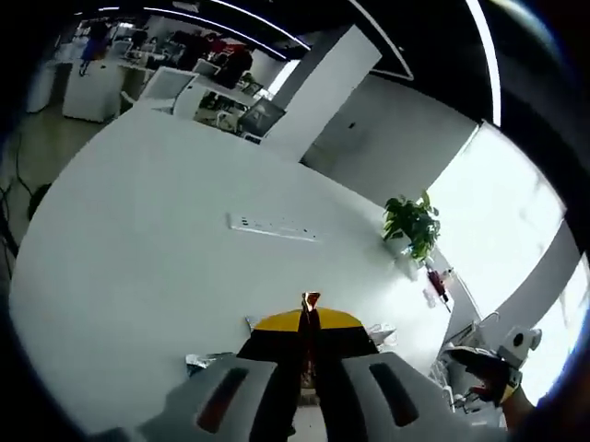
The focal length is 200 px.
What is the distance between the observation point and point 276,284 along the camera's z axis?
36.3 centimetres

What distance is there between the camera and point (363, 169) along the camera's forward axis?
282.9cm

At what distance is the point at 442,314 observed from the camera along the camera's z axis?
0.833 meters

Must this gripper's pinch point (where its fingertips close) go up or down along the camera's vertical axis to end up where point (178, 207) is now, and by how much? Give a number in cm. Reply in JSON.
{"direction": "up", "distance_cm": 7.7}

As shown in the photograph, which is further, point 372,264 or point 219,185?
point 372,264

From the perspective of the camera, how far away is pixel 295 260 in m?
0.451

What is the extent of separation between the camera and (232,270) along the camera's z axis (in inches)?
12.85

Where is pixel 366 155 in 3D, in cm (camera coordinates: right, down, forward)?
(107.1, -103.7, 281.4)

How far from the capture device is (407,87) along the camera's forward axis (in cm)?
229.7

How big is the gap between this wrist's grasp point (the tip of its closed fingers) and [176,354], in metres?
0.197

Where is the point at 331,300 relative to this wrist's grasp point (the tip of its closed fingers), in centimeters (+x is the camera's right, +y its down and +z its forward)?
(7.9, 13.4, 29.4)

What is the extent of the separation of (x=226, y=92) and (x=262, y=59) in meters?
4.593

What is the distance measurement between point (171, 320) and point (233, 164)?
1.742 feet

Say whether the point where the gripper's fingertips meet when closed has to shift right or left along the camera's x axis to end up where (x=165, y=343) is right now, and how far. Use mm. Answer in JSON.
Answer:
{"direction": "left", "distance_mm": 167}

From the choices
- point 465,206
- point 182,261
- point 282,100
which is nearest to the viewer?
point 182,261

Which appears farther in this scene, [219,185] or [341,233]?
[341,233]

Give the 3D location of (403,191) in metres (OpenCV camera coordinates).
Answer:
(1.407, -0.388, 2.323)

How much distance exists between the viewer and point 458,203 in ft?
5.787

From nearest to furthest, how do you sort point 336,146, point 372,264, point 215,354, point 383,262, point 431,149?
point 215,354
point 372,264
point 383,262
point 431,149
point 336,146

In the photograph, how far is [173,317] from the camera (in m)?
0.201

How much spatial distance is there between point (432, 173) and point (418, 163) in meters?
0.260

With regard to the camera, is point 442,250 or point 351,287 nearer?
point 351,287

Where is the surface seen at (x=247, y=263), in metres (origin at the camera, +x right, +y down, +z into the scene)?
(-0.098, 0.082, 0.358)

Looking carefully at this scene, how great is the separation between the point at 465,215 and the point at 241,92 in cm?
357.7

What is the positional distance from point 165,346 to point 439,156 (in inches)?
114.28

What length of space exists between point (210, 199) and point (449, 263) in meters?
2.460

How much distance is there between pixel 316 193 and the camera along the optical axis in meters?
0.872
